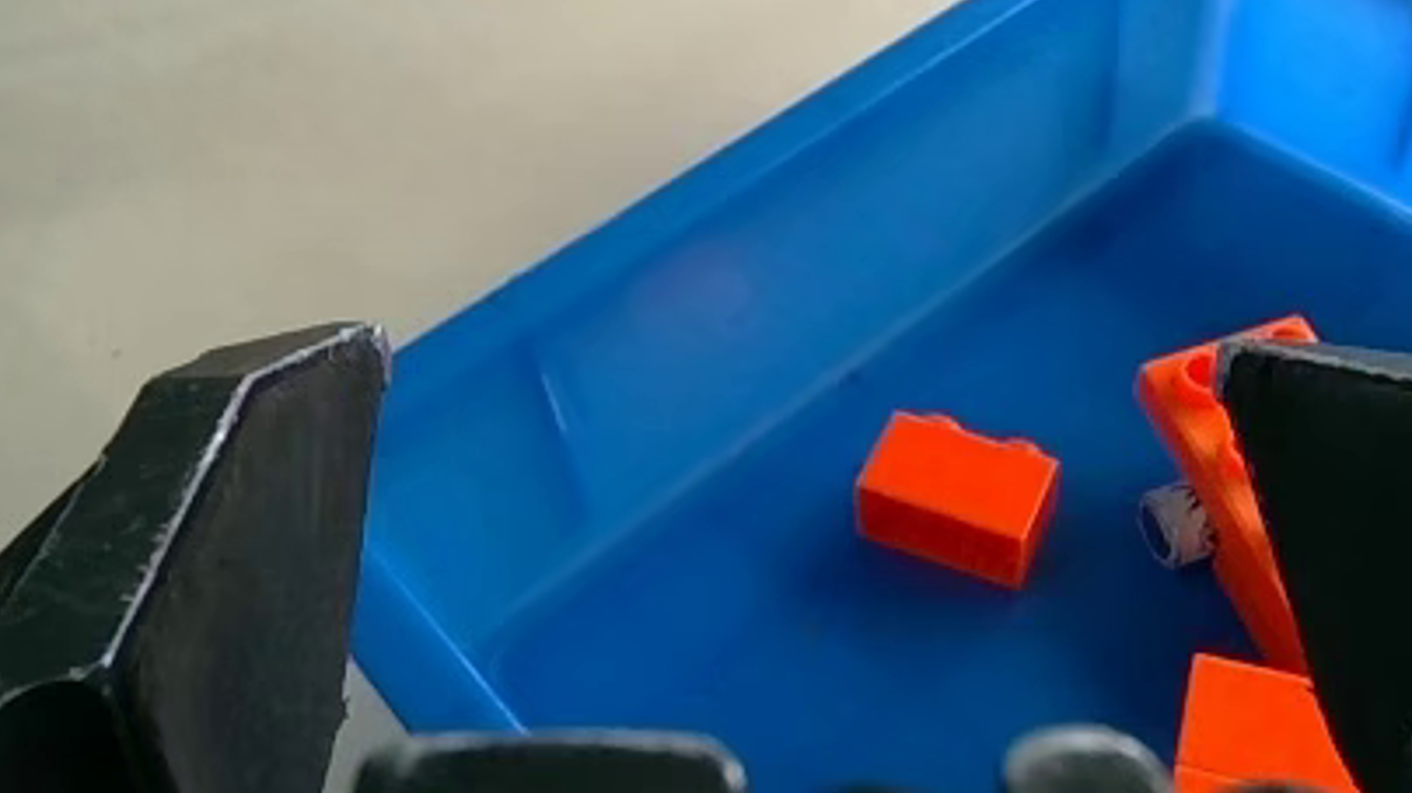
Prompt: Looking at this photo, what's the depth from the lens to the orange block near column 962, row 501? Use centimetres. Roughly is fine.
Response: 22

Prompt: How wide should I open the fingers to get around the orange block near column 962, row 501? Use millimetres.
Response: 30

